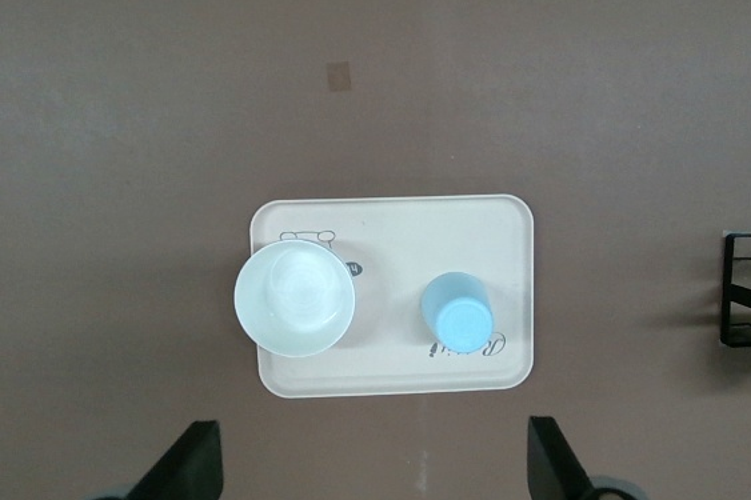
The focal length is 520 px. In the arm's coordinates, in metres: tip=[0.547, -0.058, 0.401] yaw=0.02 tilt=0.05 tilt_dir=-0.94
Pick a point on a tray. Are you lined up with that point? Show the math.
Tray: at (395, 243)
Going straight down, the gripper lands at: (390, 241)
Offset right in the picture ~ 0.006 m
Offset up in the picture ~ -0.002 m
Picture right, in the arm's axes = (cos(yaw), sin(yaw)) = (cos(0.02), sin(0.02)) = (1.000, 0.020)
Picture up, in the arm's axes = (-sin(yaw), cos(yaw)) = (-0.020, 1.000)
Move = offset right * picture right + offset up * picture up = 0.006 * (1.000, 0.020) + (-0.002) * (-0.020, 1.000) = (0.006, -0.002) m
Goal = tip + move = (0.547, -0.058) + (0.006, -0.002) = (0.553, -0.060) m
Length of the move = sqrt(0.006**2 + (-0.002)**2) = 0.006 m
Lined up (within 0.02 m)? 0.006 < 0.02, so yes
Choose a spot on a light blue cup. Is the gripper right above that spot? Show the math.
Light blue cup: at (454, 300)
Going straight down, the gripper lands at: (390, 241)
Offset right in the picture ~ 0.060 m
Offset up in the picture ~ -0.045 m
Picture right, in the arm's axes = (cos(yaw), sin(yaw)) = (cos(0.02), sin(0.02)) = (1.000, 0.020)
Picture up, in the arm's axes = (-sin(yaw), cos(yaw)) = (-0.020, 1.000)
Move = offset right * picture right + offset up * picture up = 0.060 * (1.000, 0.020) + (-0.045) * (-0.020, 1.000) = (0.061, -0.044) m
Goal = tip + move = (0.547, -0.058) + (0.061, -0.044) = (0.608, -0.102) m
Length of the move = sqrt(0.061**2 + (-0.044)**2) = 0.075 m
Lined up (within 0.02 m)? 0.075 >= 0.02, so no
